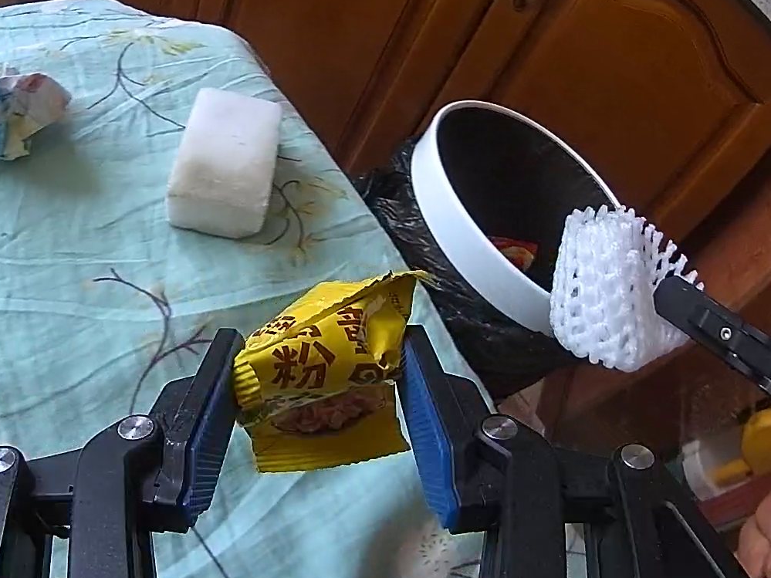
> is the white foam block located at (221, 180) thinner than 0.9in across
no
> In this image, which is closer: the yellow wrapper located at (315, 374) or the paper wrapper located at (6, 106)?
the yellow wrapper
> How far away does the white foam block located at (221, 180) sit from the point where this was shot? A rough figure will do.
~9in
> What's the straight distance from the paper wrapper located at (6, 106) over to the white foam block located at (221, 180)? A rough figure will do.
~5in
